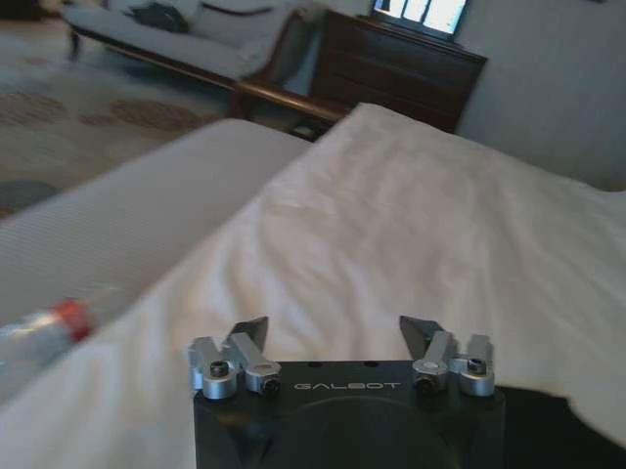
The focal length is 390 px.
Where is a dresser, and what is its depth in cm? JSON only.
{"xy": [377, 63], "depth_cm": 262.8}
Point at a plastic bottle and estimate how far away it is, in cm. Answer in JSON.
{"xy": [33, 342], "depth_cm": 46.8}
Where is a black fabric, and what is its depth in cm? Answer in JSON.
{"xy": [161, 17], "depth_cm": 295.8}
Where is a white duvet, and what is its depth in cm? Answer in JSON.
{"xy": [398, 217], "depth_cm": 72.5}
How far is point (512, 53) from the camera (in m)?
2.759
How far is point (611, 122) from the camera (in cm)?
278.7
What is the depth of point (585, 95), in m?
2.757
